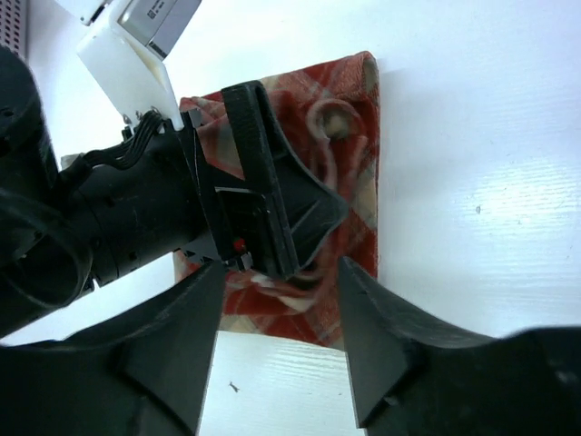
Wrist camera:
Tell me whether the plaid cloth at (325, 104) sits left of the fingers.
no
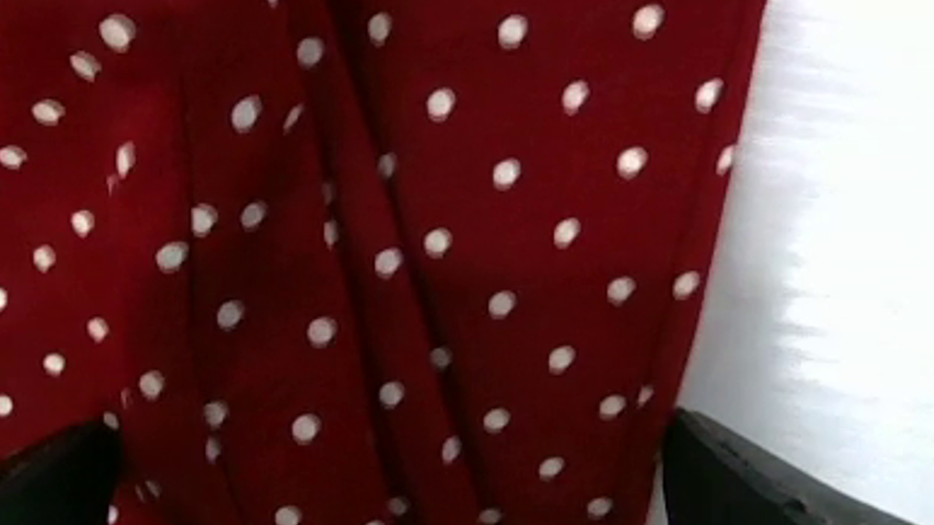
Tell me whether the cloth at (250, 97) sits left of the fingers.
yes
